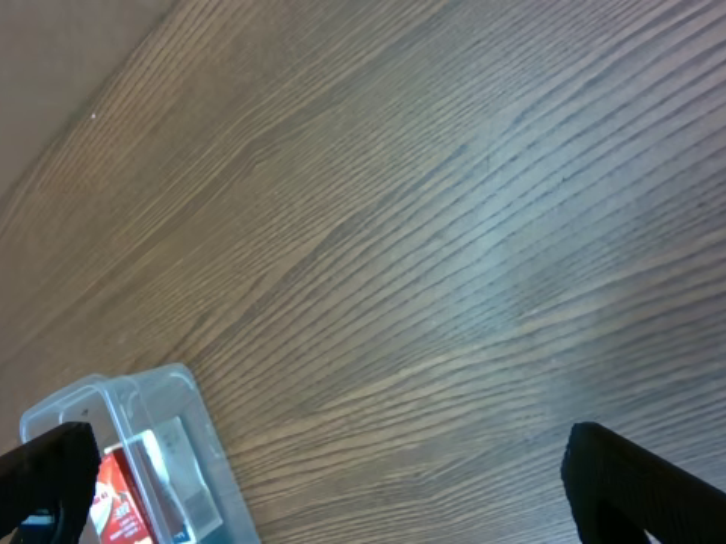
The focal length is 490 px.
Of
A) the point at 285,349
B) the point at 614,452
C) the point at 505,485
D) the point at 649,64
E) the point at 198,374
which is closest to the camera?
the point at 614,452

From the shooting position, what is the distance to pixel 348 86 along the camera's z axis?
368 mm

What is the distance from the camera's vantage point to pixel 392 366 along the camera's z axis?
1.229ft

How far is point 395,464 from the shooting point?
0.382m

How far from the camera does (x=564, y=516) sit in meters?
0.336

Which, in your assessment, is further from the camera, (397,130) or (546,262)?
(397,130)

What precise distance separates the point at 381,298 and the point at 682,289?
0.187 m

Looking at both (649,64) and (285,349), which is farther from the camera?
(285,349)

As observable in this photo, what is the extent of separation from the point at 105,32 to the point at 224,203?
0.192 meters

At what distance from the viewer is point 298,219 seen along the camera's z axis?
1.299 feet

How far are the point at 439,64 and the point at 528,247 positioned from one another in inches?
5.46

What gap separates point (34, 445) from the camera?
76mm

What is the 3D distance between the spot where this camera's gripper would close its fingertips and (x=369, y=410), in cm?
30.0

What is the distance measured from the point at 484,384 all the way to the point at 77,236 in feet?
1.438

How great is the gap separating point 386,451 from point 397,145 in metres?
0.232

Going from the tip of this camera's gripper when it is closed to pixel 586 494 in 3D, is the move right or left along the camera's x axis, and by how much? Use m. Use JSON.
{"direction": "right", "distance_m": 0.047}

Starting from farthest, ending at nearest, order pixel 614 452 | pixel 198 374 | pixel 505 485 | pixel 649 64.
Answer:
pixel 198 374
pixel 505 485
pixel 649 64
pixel 614 452

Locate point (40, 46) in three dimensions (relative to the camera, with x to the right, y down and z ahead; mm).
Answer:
(-282, -198, 403)

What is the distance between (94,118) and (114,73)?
2.05 inches

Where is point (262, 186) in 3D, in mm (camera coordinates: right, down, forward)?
(-85, -72, 406)

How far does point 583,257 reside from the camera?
318mm

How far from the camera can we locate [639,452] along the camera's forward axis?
0.080 meters

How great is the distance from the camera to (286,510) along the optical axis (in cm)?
42.7

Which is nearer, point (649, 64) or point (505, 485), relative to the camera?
point (649, 64)

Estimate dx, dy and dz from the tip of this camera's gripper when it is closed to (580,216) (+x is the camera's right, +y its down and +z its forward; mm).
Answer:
(142, -69, 222)

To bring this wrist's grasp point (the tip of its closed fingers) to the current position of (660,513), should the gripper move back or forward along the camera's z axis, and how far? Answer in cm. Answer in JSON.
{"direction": "back", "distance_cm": 2.3}

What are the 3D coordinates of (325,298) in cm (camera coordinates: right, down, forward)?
(-3.0, 2.1, 39.2)
